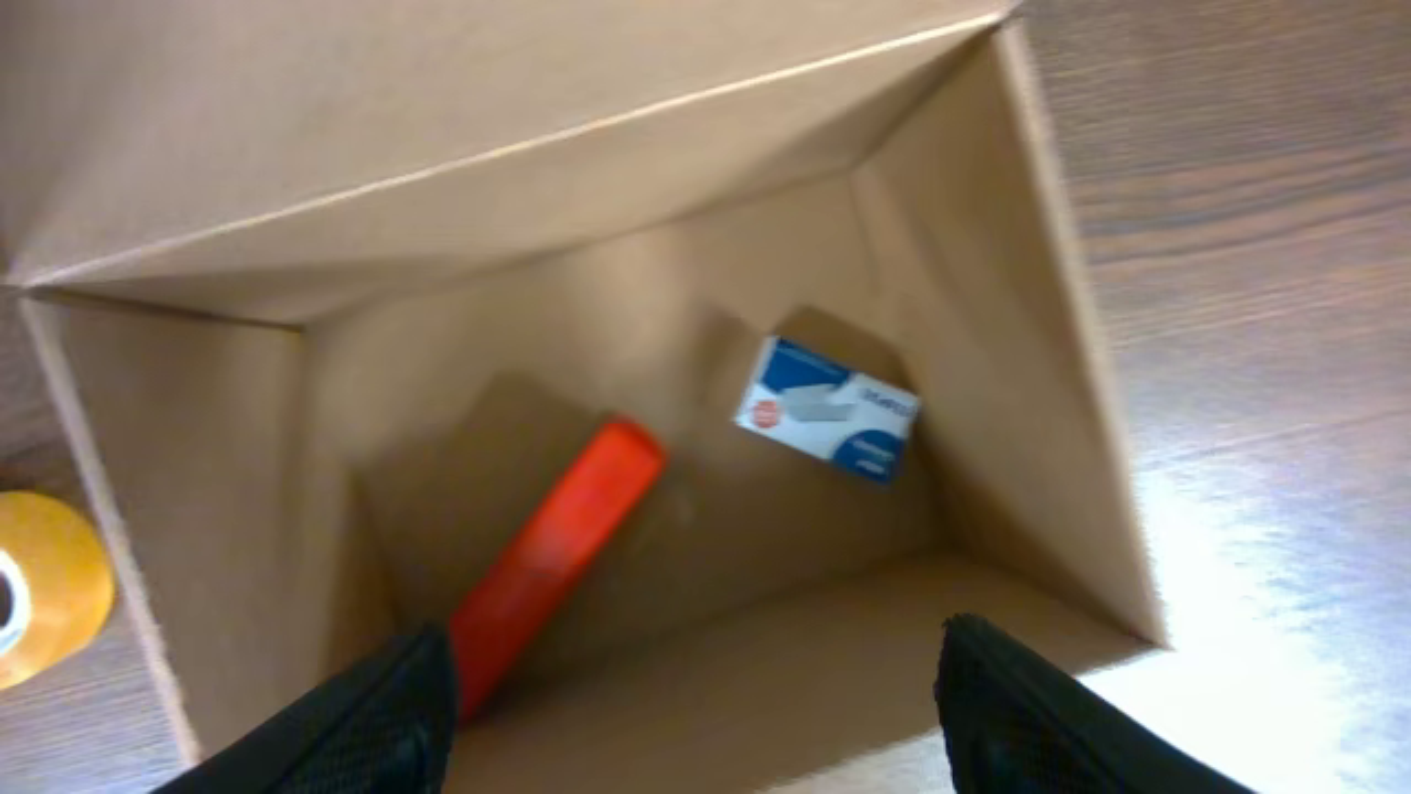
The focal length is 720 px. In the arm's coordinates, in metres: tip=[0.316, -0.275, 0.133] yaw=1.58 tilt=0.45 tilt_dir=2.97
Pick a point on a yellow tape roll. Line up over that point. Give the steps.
Yellow tape roll: at (56, 574)
Going straight down, the gripper lands at: (667, 492)
Error right in the image ≈ -0.178 m
Error up in the image ≈ -0.021 m
Image right, in the arm's axes = (cos(yaw), sin(yaw)) = (cos(1.58), sin(1.58)) = (-0.009, 1.000)
Image up, in the arm's axes = (-sin(yaw), cos(yaw)) = (-1.000, -0.009)
Move = error right · image right + error up · image up = -0.178 · (-0.009, 1.000) + (-0.021) · (-1.000, -0.009) = (0.023, -0.178) m
Goal = tip + move = (0.316, -0.275) + (0.023, -0.178) = (0.339, -0.453) m
Length of the move = √(0.023² + (-0.178)²) = 0.179 m
Lined up already (within 0.02 m)? 0.179 ≥ 0.02, so no
